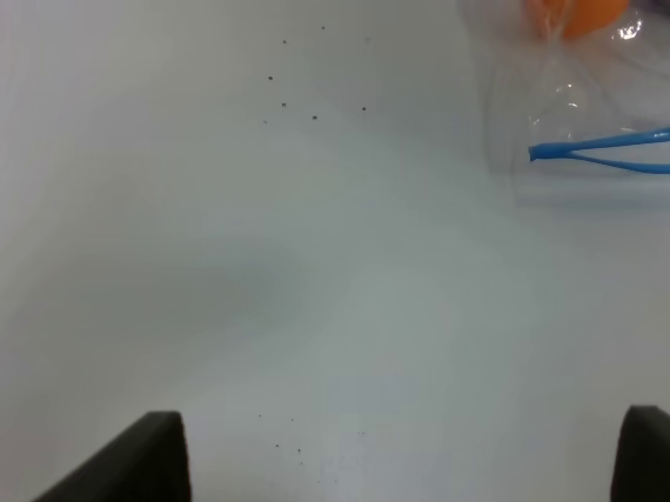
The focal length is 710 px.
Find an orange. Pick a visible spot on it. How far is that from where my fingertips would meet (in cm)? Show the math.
Where the fingertips would meet: pixel (402, 460), depth ≈ 12.4 cm
Orange: pixel (591, 18), depth ≈ 35.2 cm
Forward = object depth - fingertip depth = 35.2 - 12.4 = 22.8 cm
Right of the fingertips ≈ 9.9 cm
Down from the fingertips ≈ -16.1 cm
Distance = sqrt(forward^2 + right^2 + down^2) = sqrt(22.8^2 + 9.9^2 + (-16.1)^2) = 29.6 cm
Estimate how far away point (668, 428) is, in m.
0.110
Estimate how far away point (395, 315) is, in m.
0.329
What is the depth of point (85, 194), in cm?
33.9
